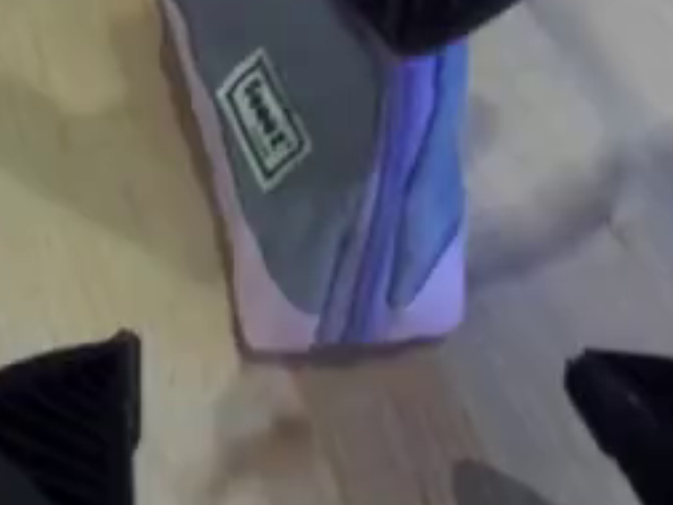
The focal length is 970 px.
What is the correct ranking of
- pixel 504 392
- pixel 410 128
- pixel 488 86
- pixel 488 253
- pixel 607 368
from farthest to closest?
pixel 488 86
pixel 488 253
pixel 504 392
pixel 410 128
pixel 607 368

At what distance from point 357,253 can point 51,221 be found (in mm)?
116

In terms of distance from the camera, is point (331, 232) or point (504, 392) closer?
point (331, 232)

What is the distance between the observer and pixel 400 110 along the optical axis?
0.245 m

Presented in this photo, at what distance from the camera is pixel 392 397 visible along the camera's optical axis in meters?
0.305

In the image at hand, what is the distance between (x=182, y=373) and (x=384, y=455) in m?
0.066

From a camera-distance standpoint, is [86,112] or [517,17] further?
[517,17]

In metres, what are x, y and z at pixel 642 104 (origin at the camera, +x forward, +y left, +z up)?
(0.373, -0.106, 0.052)

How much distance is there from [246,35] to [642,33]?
0.178m

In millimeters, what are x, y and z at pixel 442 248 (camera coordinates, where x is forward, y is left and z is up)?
(281, -29, 1)

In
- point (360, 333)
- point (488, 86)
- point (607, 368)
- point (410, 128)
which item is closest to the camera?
point (607, 368)

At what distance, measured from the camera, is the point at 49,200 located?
1.074ft

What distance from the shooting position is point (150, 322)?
308 mm

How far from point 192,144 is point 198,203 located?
25mm

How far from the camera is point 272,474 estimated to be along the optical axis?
288 mm

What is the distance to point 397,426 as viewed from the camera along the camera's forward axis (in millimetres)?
301

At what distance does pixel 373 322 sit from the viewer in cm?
28.8

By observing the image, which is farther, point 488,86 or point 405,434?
point 488,86

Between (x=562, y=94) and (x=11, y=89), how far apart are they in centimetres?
20.1

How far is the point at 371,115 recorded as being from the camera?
0.815 feet

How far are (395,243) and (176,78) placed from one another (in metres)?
0.133

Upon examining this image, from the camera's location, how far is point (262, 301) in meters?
0.287

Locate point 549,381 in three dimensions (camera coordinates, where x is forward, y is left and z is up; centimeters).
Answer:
(31.4, -6.4, -4.0)
